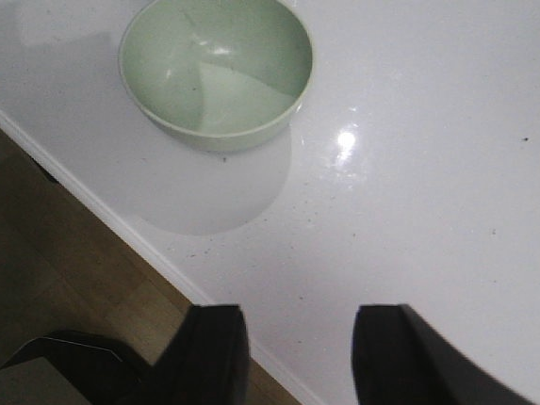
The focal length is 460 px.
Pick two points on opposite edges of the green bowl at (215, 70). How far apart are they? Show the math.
Actual size ~ 12.5 cm
Edge pixels: (122, 75), (309, 75)
Size in the image = 309 - 122 = 187 px
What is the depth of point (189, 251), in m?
0.326
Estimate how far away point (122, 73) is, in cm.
30.4
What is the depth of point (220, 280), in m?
0.319
